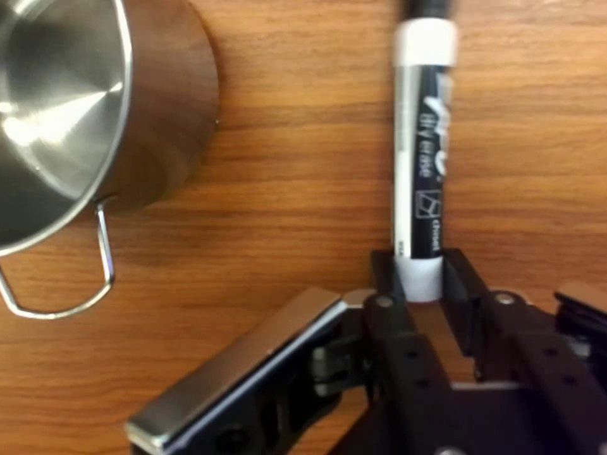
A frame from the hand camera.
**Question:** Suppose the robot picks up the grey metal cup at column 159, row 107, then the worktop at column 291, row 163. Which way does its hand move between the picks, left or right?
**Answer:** right

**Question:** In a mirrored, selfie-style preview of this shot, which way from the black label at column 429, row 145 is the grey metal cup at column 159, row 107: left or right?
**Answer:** right

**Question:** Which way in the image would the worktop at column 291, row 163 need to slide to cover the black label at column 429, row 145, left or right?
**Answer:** right

